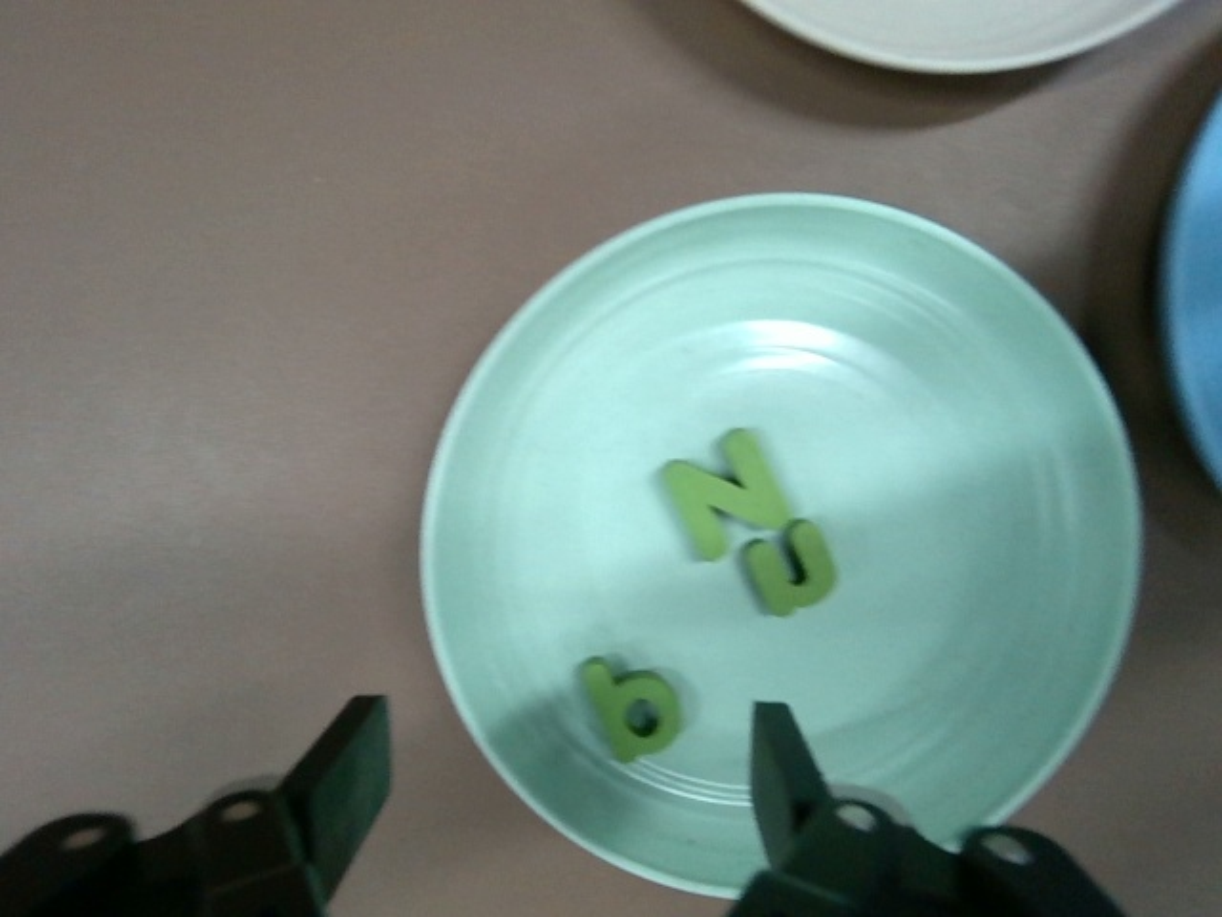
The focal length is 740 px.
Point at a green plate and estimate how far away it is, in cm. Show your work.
Location: (955, 440)
Endpoints: (428, 621), (1129, 450)
Apparent size = sqrt((1129 - 428)^2 + (621 - 450)^2) = 722 px
Real size: about 19.6 cm
Distance from the camera = focal length * real size / apparent size = 740 * 19.6 / 722 = 20.1 cm
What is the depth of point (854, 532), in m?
0.222
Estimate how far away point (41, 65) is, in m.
0.210
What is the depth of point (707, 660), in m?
0.224
